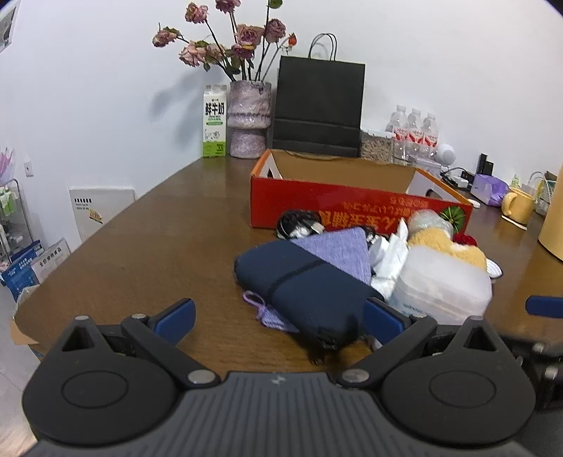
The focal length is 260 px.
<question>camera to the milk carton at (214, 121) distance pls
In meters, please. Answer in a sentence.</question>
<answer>In this image, the depth of the milk carton at (214, 121) is roughly 0.754 m.</answer>
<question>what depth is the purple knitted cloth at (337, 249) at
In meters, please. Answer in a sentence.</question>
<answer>From the lens, the purple knitted cloth at (337, 249) is about 0.278 m away.</answer>
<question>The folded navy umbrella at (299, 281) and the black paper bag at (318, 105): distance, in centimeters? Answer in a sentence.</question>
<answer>A straight line from the folded navy umbrella at (299, 281) to the black paper bag at (318, 105) would be 65.7 cm long.</answer>
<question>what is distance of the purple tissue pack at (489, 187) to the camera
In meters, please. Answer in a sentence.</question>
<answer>From the lens, the purple tissue pack at (489, 187) is about 0.587 m away.</answer>
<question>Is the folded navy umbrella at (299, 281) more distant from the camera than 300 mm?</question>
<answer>No.</answer>
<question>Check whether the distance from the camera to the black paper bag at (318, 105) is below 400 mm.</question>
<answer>No.</answer>
